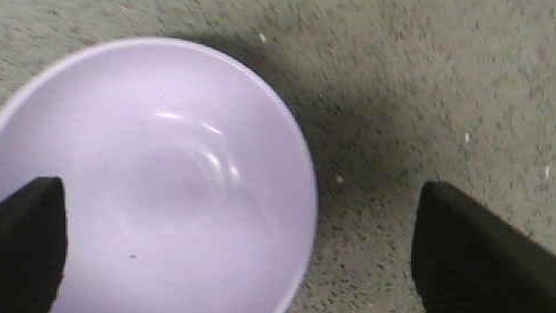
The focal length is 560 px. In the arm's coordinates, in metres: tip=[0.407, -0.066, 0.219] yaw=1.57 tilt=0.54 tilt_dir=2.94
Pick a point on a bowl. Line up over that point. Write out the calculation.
Bowl: at (180, 155)
Spot straight below the gripper: (201, 194)
Offset right in the image: about -0.011 m
Offset up in the image: about 0.018 m
Image right, in the arm's axes = (cos(yaw), sin(yaw)) = (cos(1.57), sin(1.57)) = (0.001, 1.000)
Image up, in the arm's axes = (-sin(yaw), cos(yaw)) = (-1.000, 0.001)
Move = offset right * image right + offset up * image up = -0.011 * (0.001, 1.000) + 0.018 * (-1.000, 0.001) = (-0.018, -0.011) m
Target = tip + move = (0.407, -0.066) + (-0.018, -0.011) = (0.389, -0.077) m
Length of the move = sqrt((-0.018)^2 + (-0.011)^2) = 0.021 m
Lined up before the move (within 0.02 m)? 0.021 >= 0.02, so no
